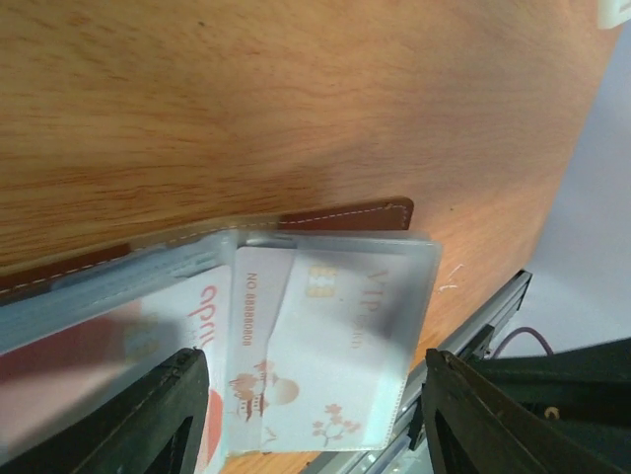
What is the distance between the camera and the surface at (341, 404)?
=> 0.141 metres.
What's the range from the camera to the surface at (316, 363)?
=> 0.131 metres.
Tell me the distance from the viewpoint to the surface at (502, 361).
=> 0.118 metres.
